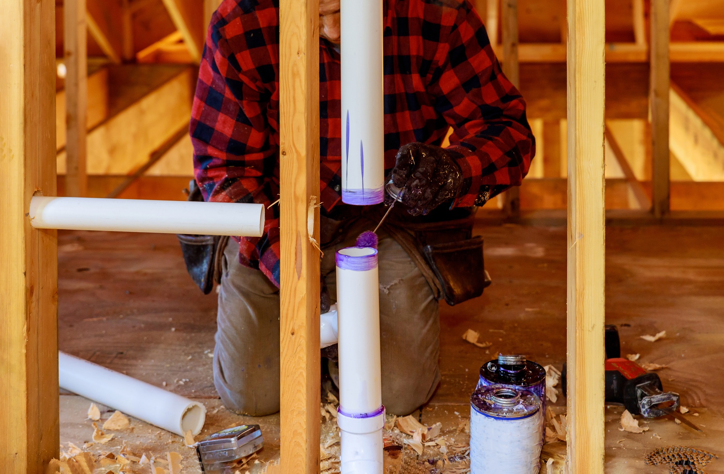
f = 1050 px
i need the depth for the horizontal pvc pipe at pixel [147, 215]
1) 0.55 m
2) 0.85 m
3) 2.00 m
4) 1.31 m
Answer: 4
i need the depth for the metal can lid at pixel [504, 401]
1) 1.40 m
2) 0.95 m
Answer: 1
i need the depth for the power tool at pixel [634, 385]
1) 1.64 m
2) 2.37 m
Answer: 1
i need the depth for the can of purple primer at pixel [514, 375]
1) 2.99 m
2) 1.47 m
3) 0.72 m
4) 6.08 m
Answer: 2
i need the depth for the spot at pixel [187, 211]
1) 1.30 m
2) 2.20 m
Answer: 1
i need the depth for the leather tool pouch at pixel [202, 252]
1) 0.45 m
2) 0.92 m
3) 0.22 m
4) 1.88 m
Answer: 4
